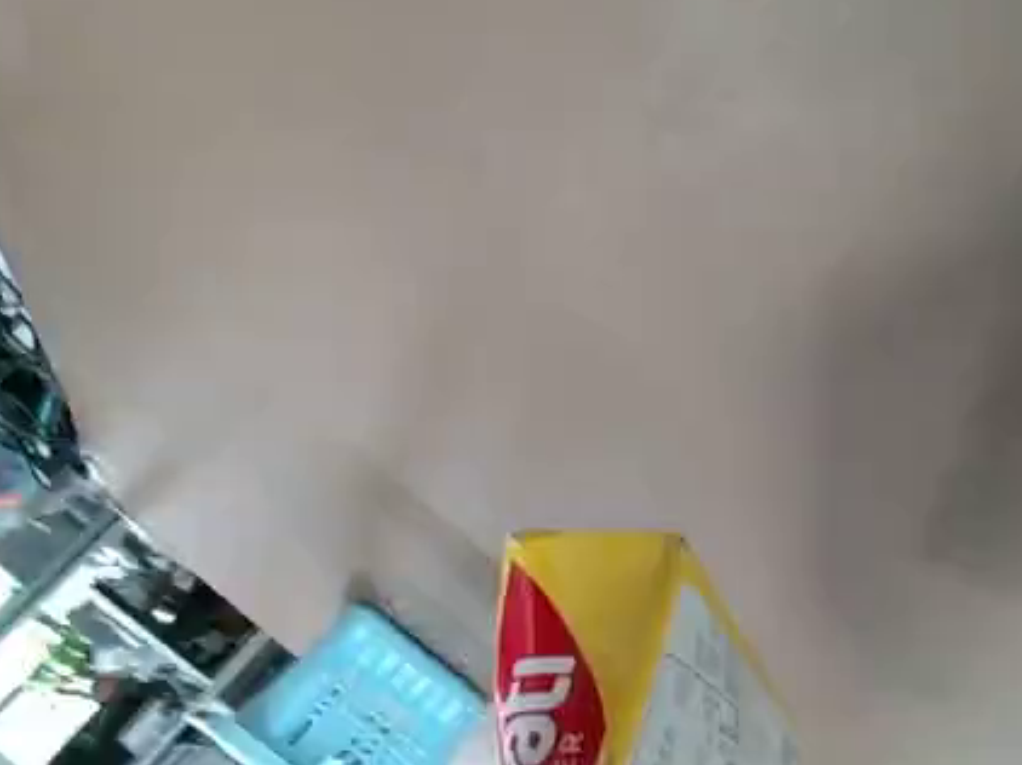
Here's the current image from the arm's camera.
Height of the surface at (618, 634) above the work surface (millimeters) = 144
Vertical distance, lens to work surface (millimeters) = 197
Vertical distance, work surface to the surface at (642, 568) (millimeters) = 129
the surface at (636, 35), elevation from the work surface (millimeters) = 0
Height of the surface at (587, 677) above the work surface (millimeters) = 153
